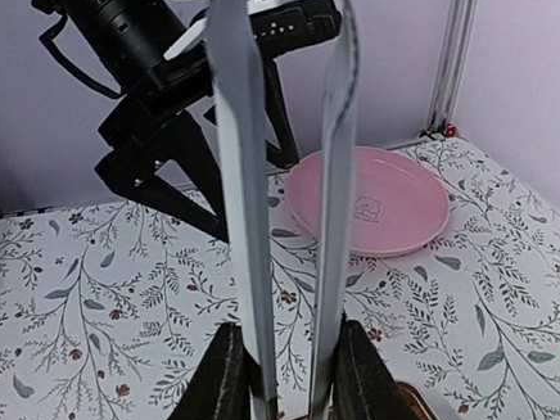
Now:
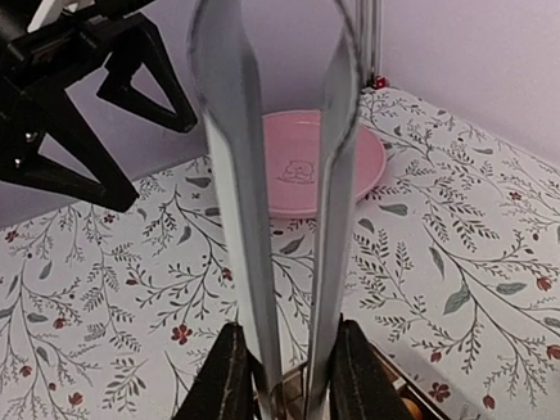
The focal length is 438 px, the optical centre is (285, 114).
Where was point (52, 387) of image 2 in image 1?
[100, 374]
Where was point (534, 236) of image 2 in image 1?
out of view
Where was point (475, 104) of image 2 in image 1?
[538, 171]
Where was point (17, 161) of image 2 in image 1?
[137, 180]
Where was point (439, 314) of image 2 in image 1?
[473, 369]
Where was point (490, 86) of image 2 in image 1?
[555, 157]
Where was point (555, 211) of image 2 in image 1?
out of view
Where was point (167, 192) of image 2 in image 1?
hidden
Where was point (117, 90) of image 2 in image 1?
hidden
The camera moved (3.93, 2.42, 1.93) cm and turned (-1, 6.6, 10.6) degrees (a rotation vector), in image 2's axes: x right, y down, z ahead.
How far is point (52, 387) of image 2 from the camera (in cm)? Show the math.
Match in image 1: (100, 374)
Lens distortion: too large to triangulate
Depth by eye: about 26.8 cm
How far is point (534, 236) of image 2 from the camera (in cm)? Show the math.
Match in image 1: out of view, so can't triangulate
Depth by eye: about 38.4 cm
